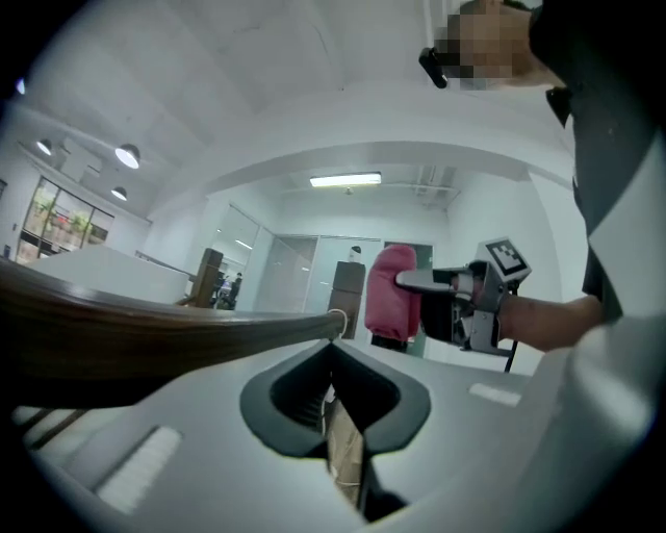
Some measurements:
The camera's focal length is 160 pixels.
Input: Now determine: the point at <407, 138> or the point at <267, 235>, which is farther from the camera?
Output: The point at <267, 235>
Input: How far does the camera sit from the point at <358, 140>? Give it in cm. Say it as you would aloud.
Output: Eighty-nine centimetres
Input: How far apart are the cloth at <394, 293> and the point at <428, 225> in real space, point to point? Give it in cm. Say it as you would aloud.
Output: Two hundred eighty centimetres
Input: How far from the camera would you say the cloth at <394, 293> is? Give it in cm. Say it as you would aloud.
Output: Twenty-three centimetres
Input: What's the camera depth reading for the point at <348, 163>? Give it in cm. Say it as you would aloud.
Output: One hundred eight centimetres
